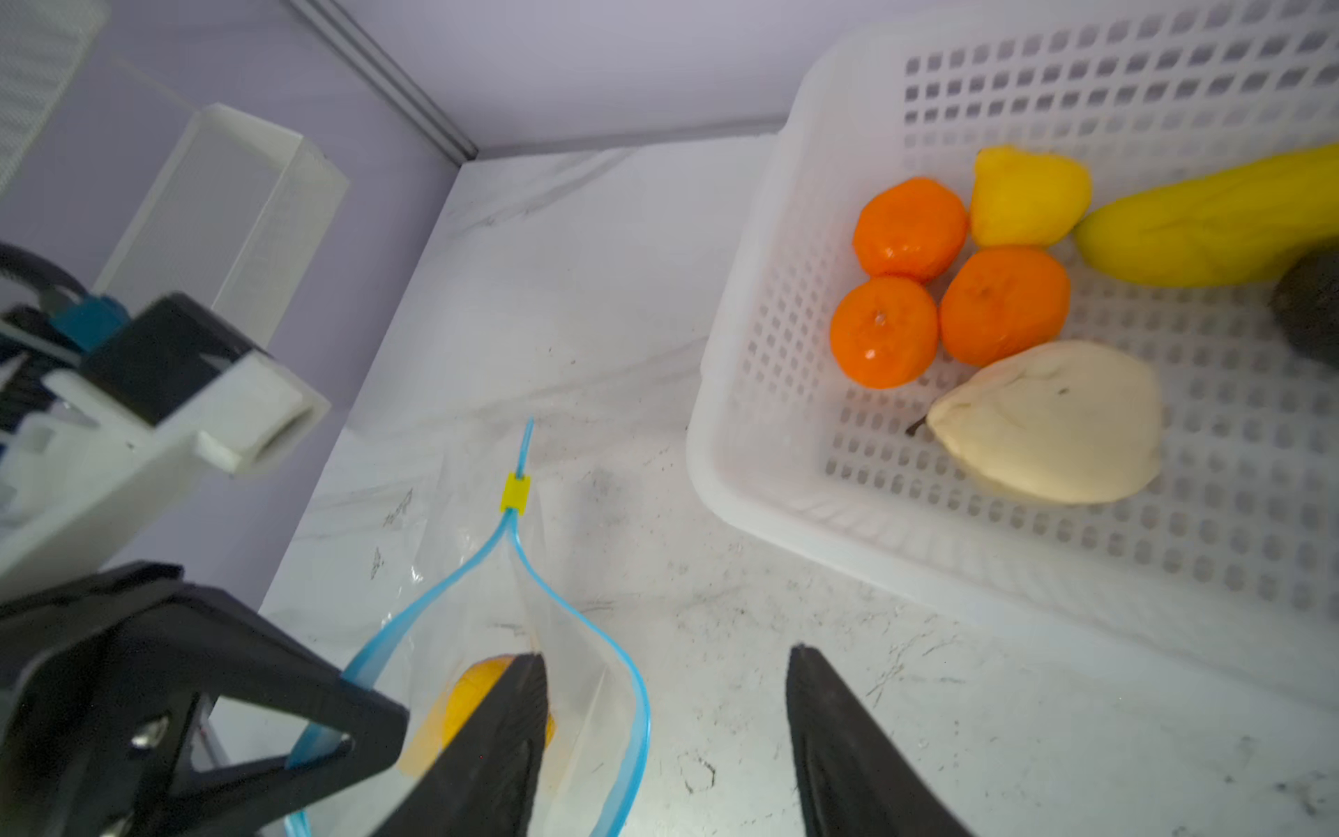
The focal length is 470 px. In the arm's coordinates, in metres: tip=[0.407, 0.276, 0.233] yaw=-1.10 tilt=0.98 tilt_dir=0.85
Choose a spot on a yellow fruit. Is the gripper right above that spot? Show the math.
Yellow fruit: pixel (1029, 196)
Where the gripper would land: (837, 641)
Error right in the image: about 0.134 m
Error up in the image: about 0.197 m
Image right, in the arm's axes = (cos(yaw), sin(yaw)) = (cos(-1.10), sin(-1.10)) = (0.454, -0.891)
Image up, in the arm's axes = (-sin(yaw), cos(yaw)) = (0.891, 0.454)
Move = error right * image right + error up * image up = 0.134 * (0.454, -0.891) + 0.197 * (0.891, 0.454) = (0.236, -0.030) m
New position = tip + move = (0.407, 0.276) + (0.236, -0.030) = (0.643, 0.246) m
Length of the move = sqrt(0.236^2 + (-0.030)^2) = 0.238 m
Lined up (within 0.02 m)? 0.238 >= 0.02, so no
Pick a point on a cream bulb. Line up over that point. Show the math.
Cream bulb: pixel (1050, 420)
Where the gripper would land: (837, 641)
Error right in the image: about 0.108 m
Error up in the image: about 0.080 m
Image right, in the arm's axes = (cos(yaw), sin(yaw)) = (cos(-1.10), sin(-1.10)) = (0.454, -0.891)
Image up, in the arm's axes = (-sin(yaw), cos(yaw)) = (0.891, 0.454)
Move = error right * image right + error up * image up = 0.108 * (0.454, -0.891) + 0.080 * (0.891, 0.454) = (0.120, -0.060) m
New position = tip + move = (0.407, 0.276) + (0.120, -0.060) = (0.527, 0.216) m
Length of the move = sqrt(0.120^2 + (-0.060)^2) = 0.134 m
Lined up before moving (within 0.02 m)? 0.134 >= 0.02, so no
